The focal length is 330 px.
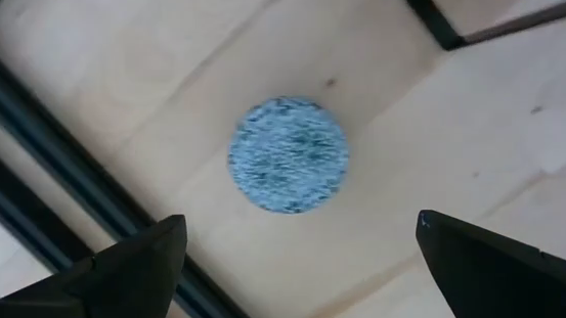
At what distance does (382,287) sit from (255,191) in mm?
119

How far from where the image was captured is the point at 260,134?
169 millimetres

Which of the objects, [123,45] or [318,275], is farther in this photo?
[318,275]

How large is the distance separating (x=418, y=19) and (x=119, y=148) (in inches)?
7.77

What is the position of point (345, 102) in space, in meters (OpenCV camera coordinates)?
(0.037, -0.033, 0.199)

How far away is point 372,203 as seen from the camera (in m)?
0.212

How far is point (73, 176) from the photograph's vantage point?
0.661 ft

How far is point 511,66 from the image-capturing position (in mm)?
189

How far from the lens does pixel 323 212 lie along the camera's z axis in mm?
216

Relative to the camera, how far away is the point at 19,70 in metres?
0.206

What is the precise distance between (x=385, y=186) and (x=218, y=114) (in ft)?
0.372

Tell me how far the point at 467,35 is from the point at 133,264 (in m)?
0.199

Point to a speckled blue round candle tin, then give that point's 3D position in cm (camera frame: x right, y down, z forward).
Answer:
(289, 155), at (0.3, -0.1, 17.0)

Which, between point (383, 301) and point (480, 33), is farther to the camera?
point (383, 301)

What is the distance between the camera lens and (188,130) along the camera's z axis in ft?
0.684

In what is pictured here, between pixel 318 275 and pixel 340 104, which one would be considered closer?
pixel 340 104

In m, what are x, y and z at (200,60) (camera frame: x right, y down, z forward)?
(-0.050, -0.059, 0.198)

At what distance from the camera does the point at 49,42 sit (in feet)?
0.658
